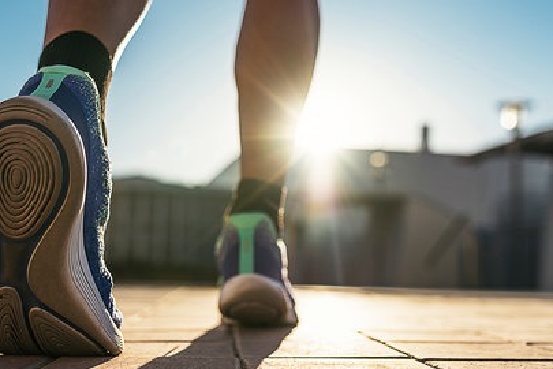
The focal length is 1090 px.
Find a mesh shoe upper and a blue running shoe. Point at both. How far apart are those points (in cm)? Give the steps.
Mesh shoe upper: at (96, 161), depth ≈ 88.0 cm
Blue running shoe: at (41, 222), depth ≈ 81.6 cm
Offset in the image plane ≈ 5.6 cm
Depth offset = 88.0 − 81.6 = 6.4 cm
Distance = √(offset in the image plane² + depth offset²) = √(5.6² + 6.4²) = 8.5 cm
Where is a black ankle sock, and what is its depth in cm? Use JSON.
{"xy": [81, 58], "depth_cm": 90.2}
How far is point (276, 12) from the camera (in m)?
1.11
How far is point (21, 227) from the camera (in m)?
0.82
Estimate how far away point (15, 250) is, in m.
0.82
